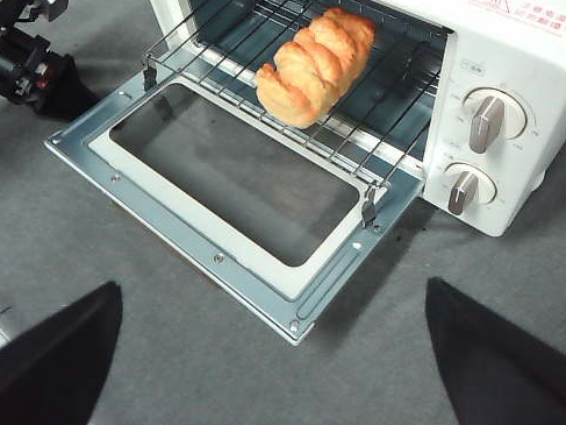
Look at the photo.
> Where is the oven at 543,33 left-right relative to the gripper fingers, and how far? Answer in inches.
5.3 to the right
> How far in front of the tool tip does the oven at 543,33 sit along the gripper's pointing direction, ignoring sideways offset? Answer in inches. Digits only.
6.5
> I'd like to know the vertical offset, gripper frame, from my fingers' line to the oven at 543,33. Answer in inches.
1.6 up
